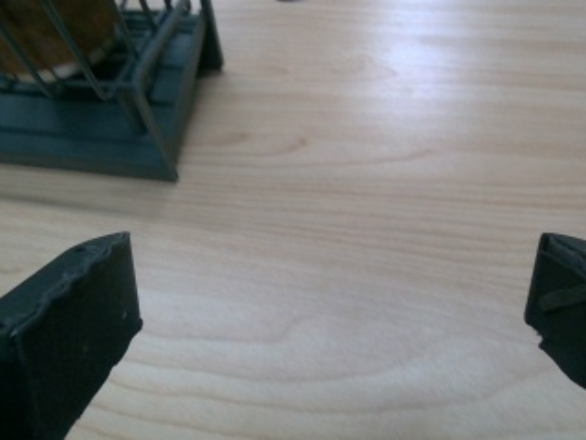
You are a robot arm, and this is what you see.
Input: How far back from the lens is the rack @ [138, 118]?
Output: 19.6 centimeters
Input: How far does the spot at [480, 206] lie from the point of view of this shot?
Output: 18.5 centimeters
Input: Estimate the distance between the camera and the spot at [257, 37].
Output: 27.2 centimeters
